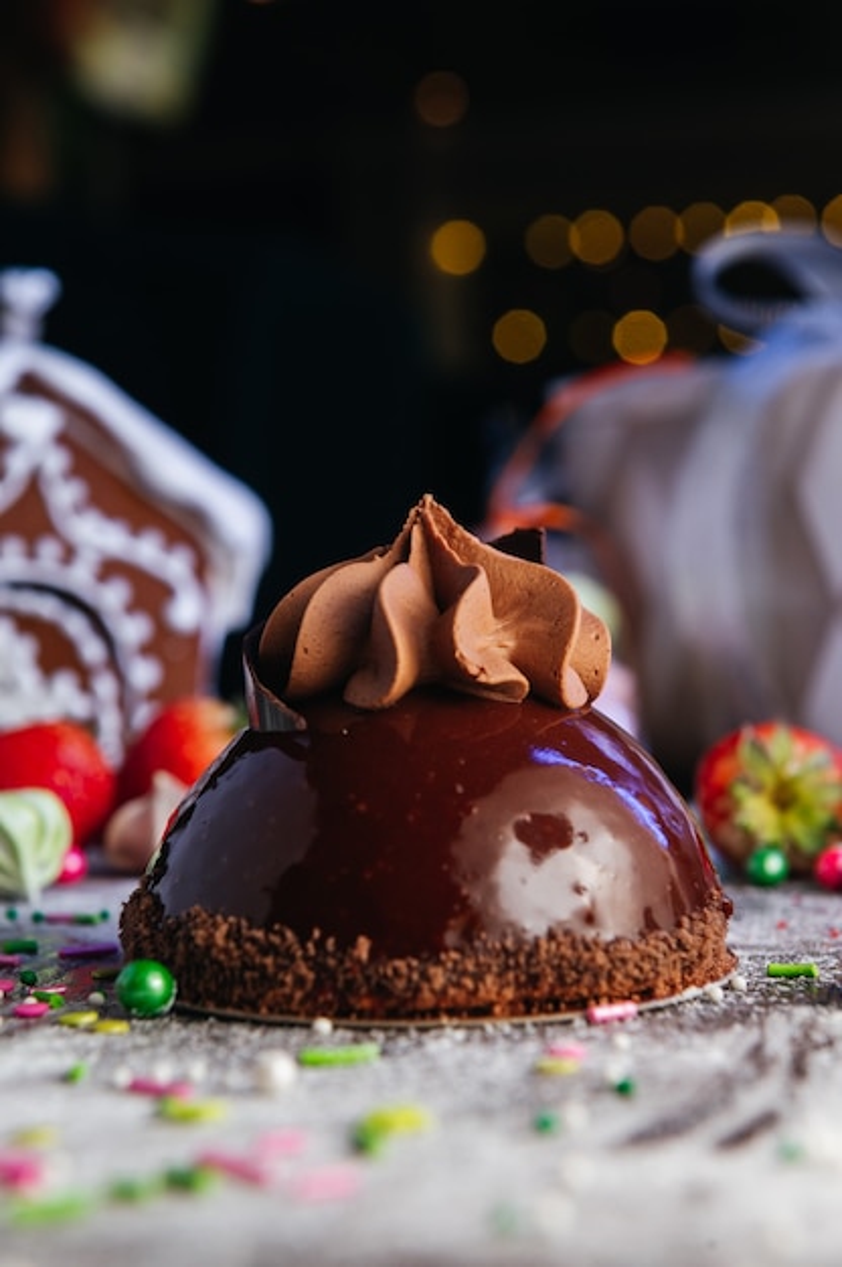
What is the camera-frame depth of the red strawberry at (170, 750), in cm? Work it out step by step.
Opposite edges: (208, 697), (121, 802)
True size across the view ~ 2.4 cm
Apparent size = sqrt((208 - 121)**2 + (802 - 697)**2) = 136 px
Focal length ~ 3040 px
Depth = focal length * true size / apparent size = 3040 * 2.4 / 136 = 53.6 cm
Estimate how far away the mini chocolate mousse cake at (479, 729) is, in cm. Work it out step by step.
Opposite edges: (120, 913), (730, 913)
True size across the view ~ 7.5 cm
Apparent size = 730 - 120 = 610 px
Depth = focal length * true size / apparent size = 3040 * 7.5 / 610 = 37.4 cm
